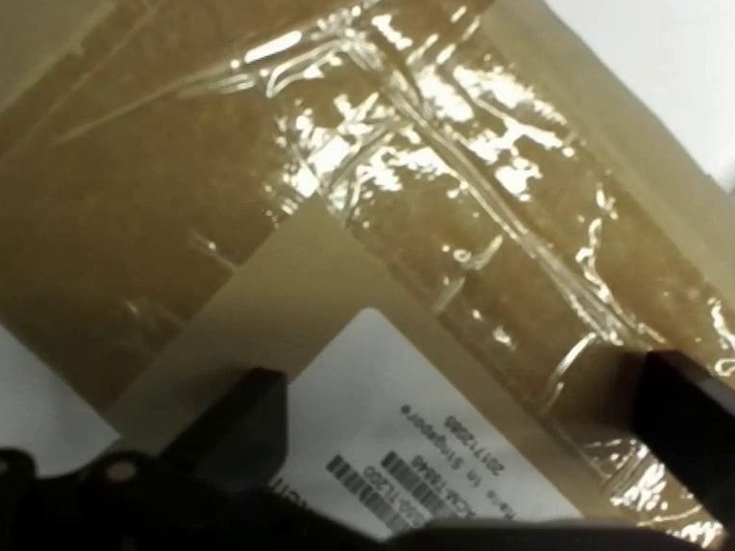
1. At which pixel can you see the label, and how far away, in inches? Answer in JSON.
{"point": [365, 398], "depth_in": 6.1}
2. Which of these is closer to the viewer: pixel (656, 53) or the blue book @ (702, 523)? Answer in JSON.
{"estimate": null}
